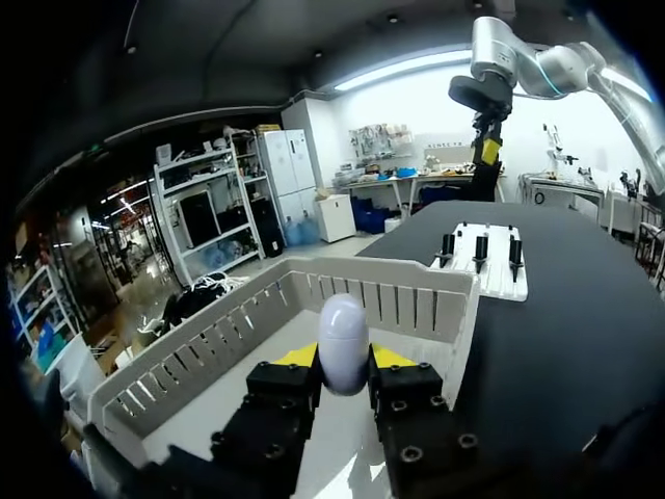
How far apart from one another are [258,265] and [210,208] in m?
1.047

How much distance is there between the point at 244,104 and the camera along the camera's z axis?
2797 mm

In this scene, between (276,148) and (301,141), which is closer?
(276,148)

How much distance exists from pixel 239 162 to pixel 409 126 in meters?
2.710

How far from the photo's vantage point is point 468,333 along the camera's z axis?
113 mm

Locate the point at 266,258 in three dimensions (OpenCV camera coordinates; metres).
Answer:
(-1.207, -0.051, 3.110)

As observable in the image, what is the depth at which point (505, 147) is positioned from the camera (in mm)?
2098

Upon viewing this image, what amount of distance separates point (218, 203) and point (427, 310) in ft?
11.474

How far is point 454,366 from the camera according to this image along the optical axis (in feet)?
0.311

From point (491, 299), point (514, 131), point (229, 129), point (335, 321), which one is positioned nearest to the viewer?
point (335, 321)

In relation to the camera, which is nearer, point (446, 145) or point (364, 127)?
point (446, 145)

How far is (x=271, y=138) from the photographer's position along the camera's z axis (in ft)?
9.402

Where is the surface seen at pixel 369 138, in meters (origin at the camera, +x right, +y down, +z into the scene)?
(0.369, -2.106, 3.328)

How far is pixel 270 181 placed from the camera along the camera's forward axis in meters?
3.062

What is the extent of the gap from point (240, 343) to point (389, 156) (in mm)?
3645

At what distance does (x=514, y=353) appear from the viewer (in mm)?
154

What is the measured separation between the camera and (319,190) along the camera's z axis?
2.952 meters
